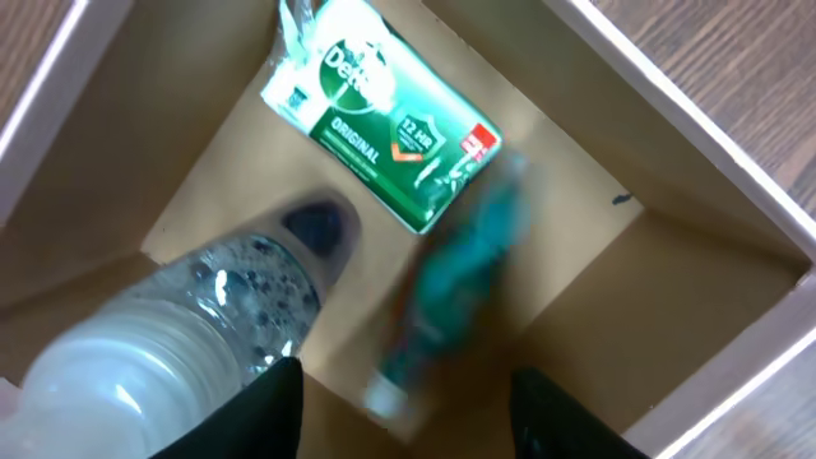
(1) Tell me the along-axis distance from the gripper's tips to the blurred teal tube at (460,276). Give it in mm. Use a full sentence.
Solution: The remaining forward travel before the fingers are even with the blurred teal tube at (460,276) is 108 millimetres.
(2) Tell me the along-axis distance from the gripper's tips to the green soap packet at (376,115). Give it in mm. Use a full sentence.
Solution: The remaining forward travel before the fingers are even with the green soap packet at (376,115) is 96 millimetres.
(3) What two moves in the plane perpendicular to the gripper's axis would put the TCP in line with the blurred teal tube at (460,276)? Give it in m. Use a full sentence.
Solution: In the gripper's own frame, pointing the fingers straight at the blurred teal tube at (460,276) calls for a shift of 0.027 metres right and 0.041 metres down.
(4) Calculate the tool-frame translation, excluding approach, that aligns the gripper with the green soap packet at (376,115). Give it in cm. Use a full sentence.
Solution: The in-plane displacement from the gripper axis to the green soap packet at (376,115) amounts to 1.2 centimetres left and 4.1 centimetres up.
